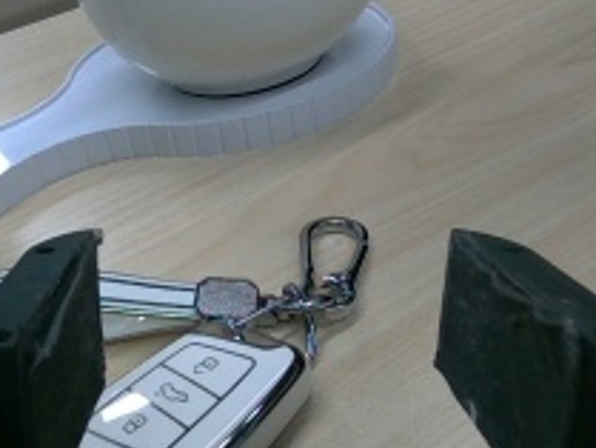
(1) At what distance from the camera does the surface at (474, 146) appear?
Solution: 24.5 cm
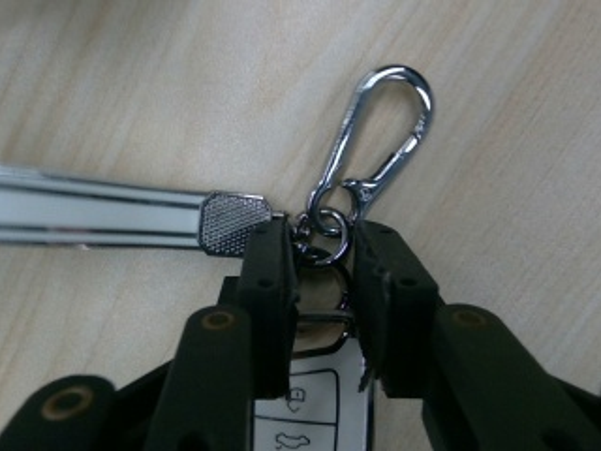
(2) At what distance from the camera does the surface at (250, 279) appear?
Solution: 7.1 cm
